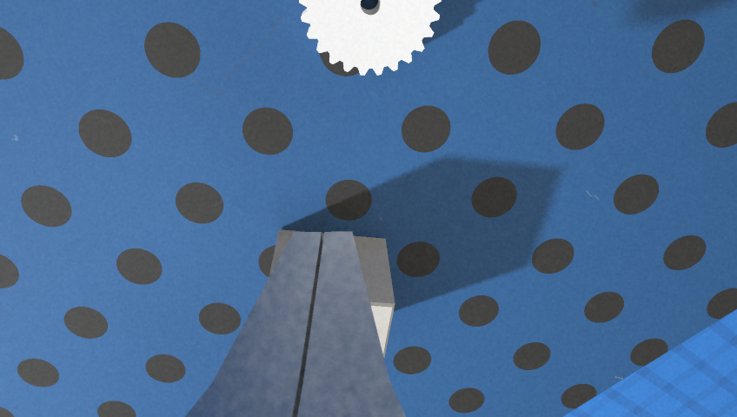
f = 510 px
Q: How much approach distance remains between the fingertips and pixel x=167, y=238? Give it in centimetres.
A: Approx. 6.1 cm.
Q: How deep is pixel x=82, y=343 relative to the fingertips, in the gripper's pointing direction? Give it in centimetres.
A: Approx. 5.8 cm.
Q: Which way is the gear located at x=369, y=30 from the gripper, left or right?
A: Right.
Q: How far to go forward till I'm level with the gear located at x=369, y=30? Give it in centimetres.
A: Approx. 5.5 cm.
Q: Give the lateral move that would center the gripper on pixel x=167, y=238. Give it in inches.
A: 2.6 in to the left.
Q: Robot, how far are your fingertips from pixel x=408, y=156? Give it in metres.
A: Approx. 0.071 m.
